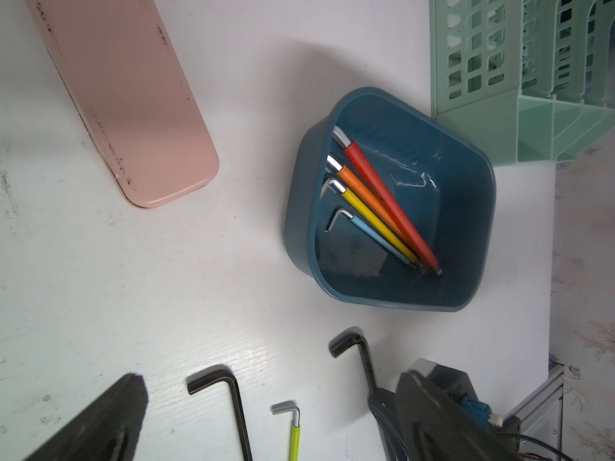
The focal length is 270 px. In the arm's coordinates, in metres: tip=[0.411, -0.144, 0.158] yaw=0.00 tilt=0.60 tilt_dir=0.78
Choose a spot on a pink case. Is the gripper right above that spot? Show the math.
Pink case: pixel (107, 38)
Spot straight below the gripper: (196, 286)
Offset right in the picture ~ -0.056 m
Offset up in the picture ~ 0.160 m
Picture right, in the arm's axes = (cos(yaw), sin(yaw)) = (cos(0.00), sin(0.00)) = (1.000, 0.000)
Picture up, in the arm's axes = (-sin(yaw), cos(yaw)) = (0.000, 1.000)
Move = offset right * picture right + offset up * picture up = -0.056 * (1.000, 0.000) + 0.160 * (0.000, 1.000) = (-0.056, 0.160) m
Target = tip + move = (0.411, -0.144) + (-0.056, 0.160) = (0.355, 0.016) m
Distance to move = sqrt((-0.056)**2 + 0.160**2) = 0.170 m
Lined up (within 0.02 m)? 0.170 >= 0.02, so no
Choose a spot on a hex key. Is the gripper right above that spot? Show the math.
Hex key: pixel (220, 374)
Spot straight below the gripper: (196, 286)
Offset right in the picture ~ 0.019 m
Offset up in the picture ~ -0.076 m
Picture right, in the arm's axes = (cos(yaw), sin(yaw)) = (cos(0.00), sin(0.00)) = (1.000, 0.000)
Picture up, in the arm's axes = (-sin(yaw), cos(yaw)) = (0.000, 1.000)
Move = offset right * picture right + offset up * picture up = 0.019 * (1.000, 0.000) + (-0.076) * (0.000, 1.000) = (0.019, -0.076) m
Target = tip + move = (0.411, -0.144) + (0.019, -0.076) = (0.430, -0.220) m
Distance to move = sqrt(0.019**2 + (-0.076)**2) = 0.078 m
Lined up (within 0.02 m)? 0.078 >= 0.02, so no
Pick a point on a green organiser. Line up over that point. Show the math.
Green organiser: pixel (519, 65)
Spot straight below the gripper: (196, 286)
Offset right in the picture ~ 0.305 m
Offset up in the picture ~ 0.198 m
Picture right, in the arm's axes = (cos(yaw), sin(yaw)) = (cos(0.00), sin(0.00)) = (1.000, 0.000)
Picture up, in the arm's axes = (-sin(yaw), cos(yaw)) = (0.000, 1.000)
Move = offset right * picture right + offset up * picture up = 0.305 * (1.000, 0.000) + 0.198 * (0.000, 1.000) = (0.305, 0.198) m
Target = tip + move = (0.411, -0.144) + (0.305, 0.198) = (0.716, 0.054) m
Distance to move = sqrt(0.305**2 + 0.198**2) = 0.364 m
Lined up before moving (within 0.02 m)? 0.364 >= 0.02, so no
